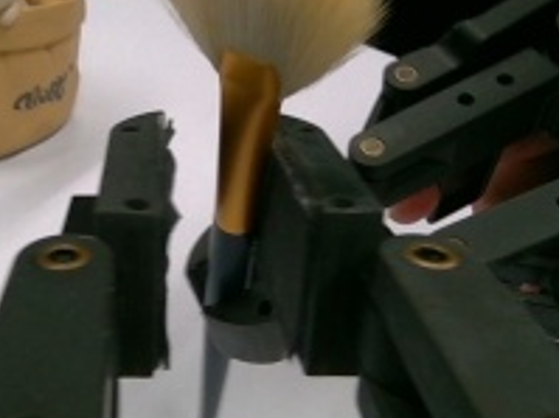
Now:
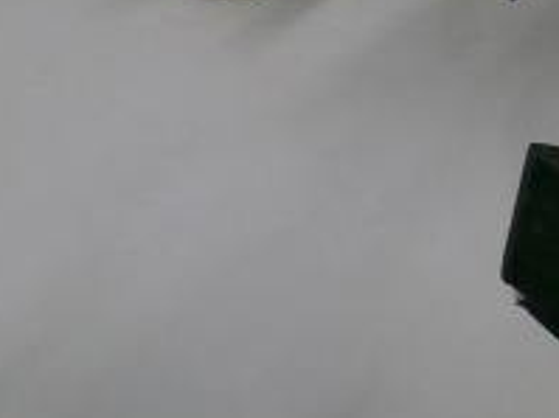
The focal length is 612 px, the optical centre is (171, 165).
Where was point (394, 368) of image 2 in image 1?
out of view
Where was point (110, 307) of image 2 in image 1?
out of view
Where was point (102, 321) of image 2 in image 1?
out of view
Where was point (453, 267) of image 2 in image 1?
out of view
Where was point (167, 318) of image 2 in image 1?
out of view
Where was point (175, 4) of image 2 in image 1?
out of view
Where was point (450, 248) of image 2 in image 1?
out of view
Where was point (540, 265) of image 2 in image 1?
on the gripper
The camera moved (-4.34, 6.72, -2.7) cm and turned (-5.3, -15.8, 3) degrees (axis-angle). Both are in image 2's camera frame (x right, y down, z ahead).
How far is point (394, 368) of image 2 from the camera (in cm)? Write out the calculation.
In image 1: out of view, so can't triangulate
Depth by eye ≈ 17.6 cm
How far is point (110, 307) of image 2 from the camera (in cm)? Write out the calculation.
In image 1: out of view, so can't triangulate
Depth by eye ≈ 19.6 cm
